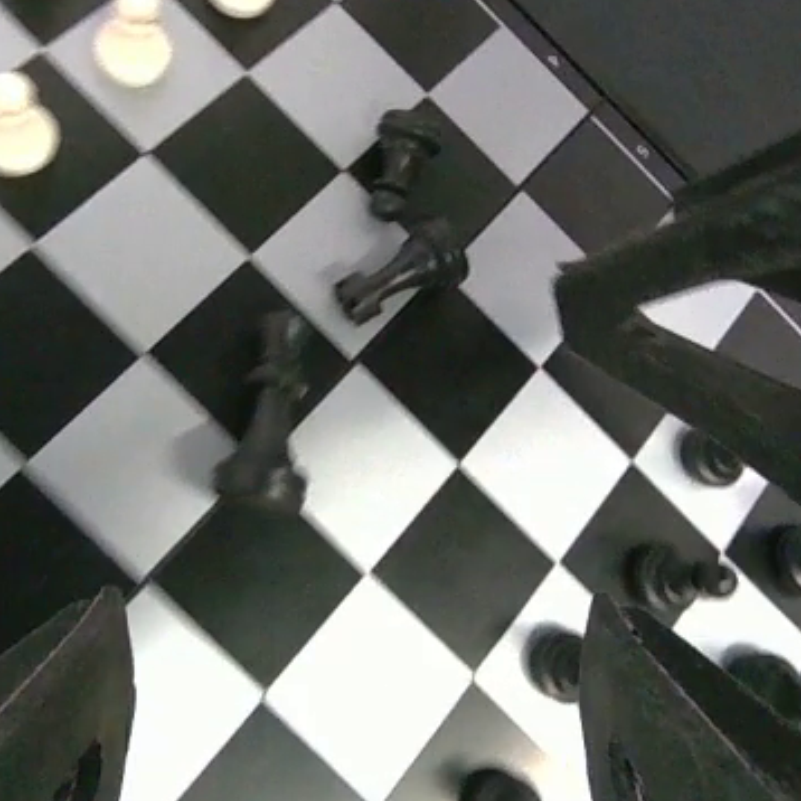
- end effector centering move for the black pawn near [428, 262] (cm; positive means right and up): [1.4, 0.7]
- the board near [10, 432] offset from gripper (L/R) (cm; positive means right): -6.8
